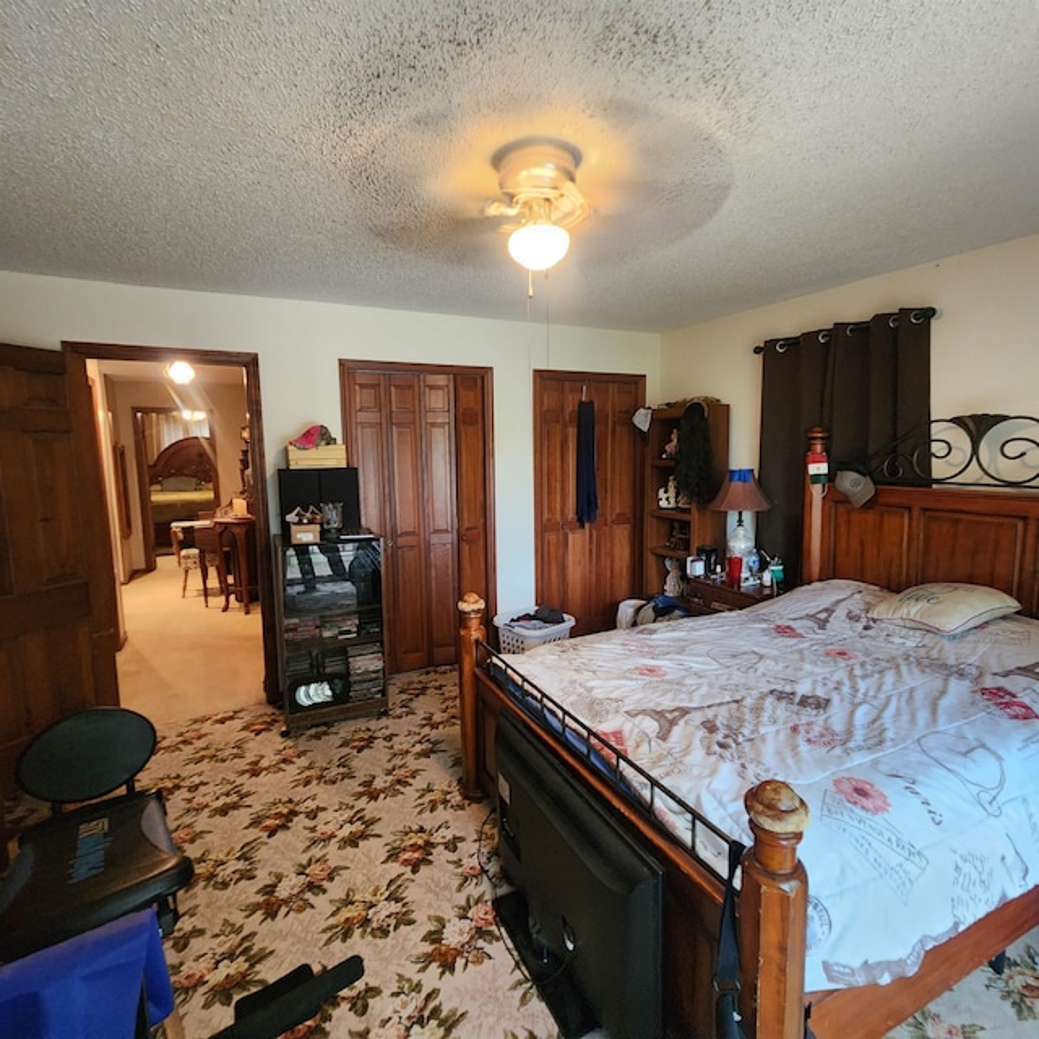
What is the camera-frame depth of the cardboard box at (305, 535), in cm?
323.7
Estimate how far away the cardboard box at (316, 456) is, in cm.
344.5
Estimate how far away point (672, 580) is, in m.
4.473
